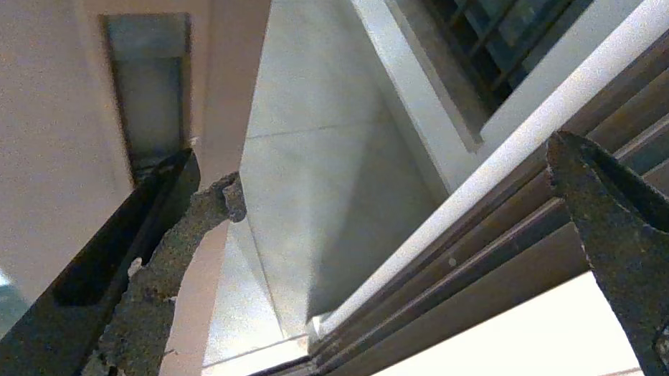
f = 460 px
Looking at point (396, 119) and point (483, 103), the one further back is point (396, 119).
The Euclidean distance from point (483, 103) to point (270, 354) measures 0.90 metres.
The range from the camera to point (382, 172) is 1.48 metres.
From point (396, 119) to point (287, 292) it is 0.69 metres.
